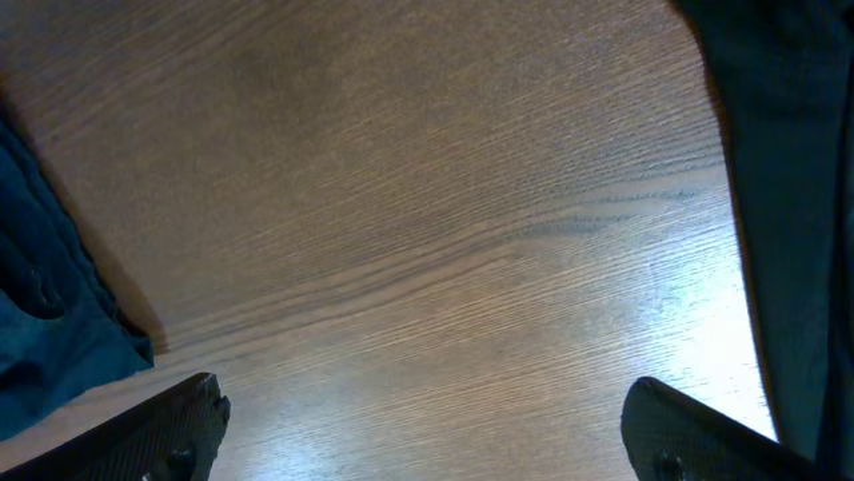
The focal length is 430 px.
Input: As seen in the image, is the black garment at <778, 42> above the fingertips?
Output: yes
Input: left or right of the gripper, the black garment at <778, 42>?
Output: right
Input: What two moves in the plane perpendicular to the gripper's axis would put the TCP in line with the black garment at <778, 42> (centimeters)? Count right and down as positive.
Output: 16.2, -7.1
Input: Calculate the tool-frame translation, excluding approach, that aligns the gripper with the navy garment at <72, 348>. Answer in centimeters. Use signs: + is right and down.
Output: -26.1, 13.4
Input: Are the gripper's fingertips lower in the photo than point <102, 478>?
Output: no
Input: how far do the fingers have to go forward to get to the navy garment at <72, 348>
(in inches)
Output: 7.2
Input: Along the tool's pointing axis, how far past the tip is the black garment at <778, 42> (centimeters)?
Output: 14.5
